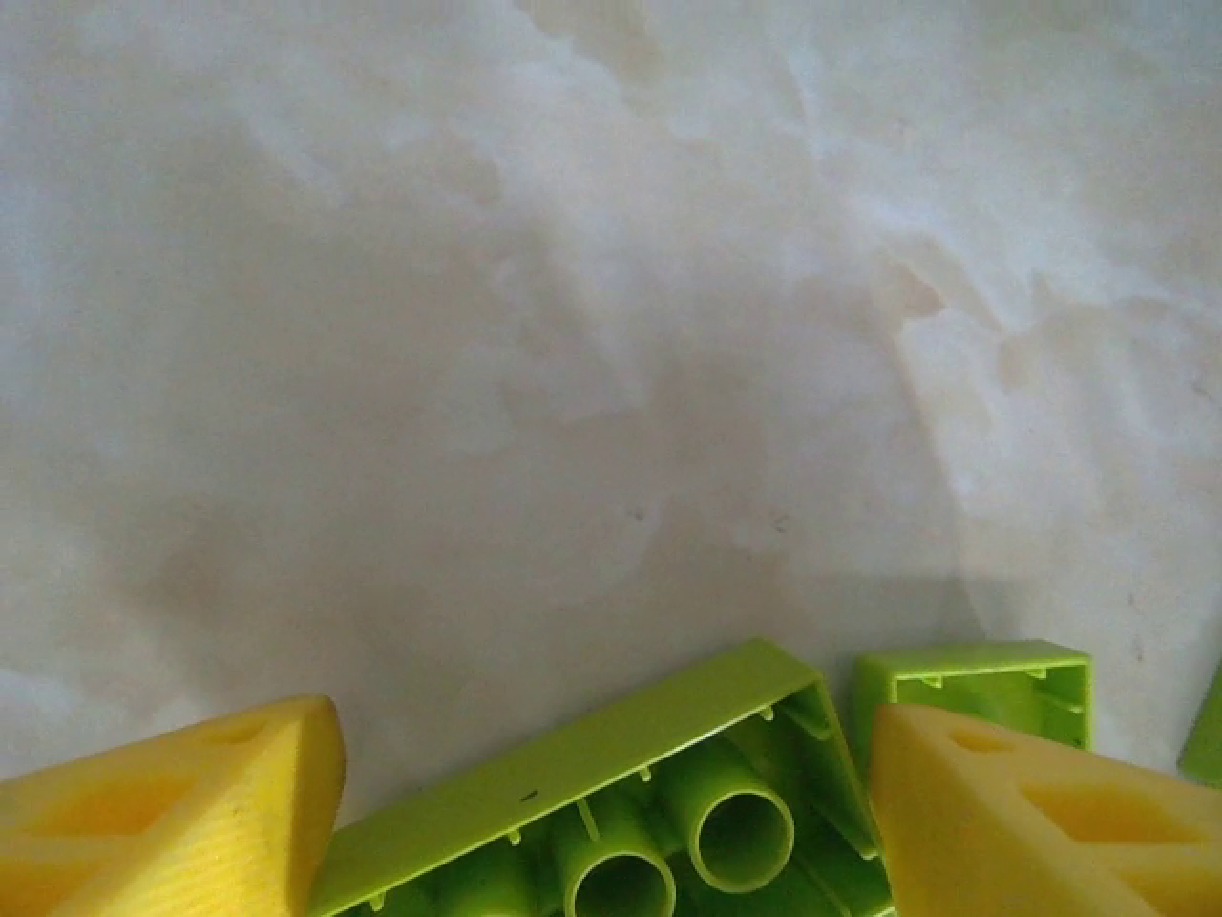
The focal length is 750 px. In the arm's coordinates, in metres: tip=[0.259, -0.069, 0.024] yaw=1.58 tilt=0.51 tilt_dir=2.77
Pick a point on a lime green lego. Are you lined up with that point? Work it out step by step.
Lime green lego: at (701, 797)
Going straight down, the gripper lands at: (604, 739)
Gap right in the image ≈ 0.011 m
Gap up in the image ≈ -0.006 m
Image right, in the arm's axes = (cos(yaw), sin(yaw)) = (cos(1.58), sin(1.58)) = (-0.009, 1.000)
Image up, in the arm's axes = (-sin(yaw), cos(yaw)) = (-1.000, -0.009)
Move = gap right × image right + gap up × image up = 0.011 × (-0.009, 1.000) + (-0.006) × (-1.000, -0.009) = (0.006, 0.011) m
Goal = tip + move = (0.259, -0.069) + (0.006, 0.011) = (0.265, -0.058) m
Distance to move = √(0.006² + 0.011²) = 0.013 m
Lined up (within 0.02 m)? 0.013 < 0.02, so yes
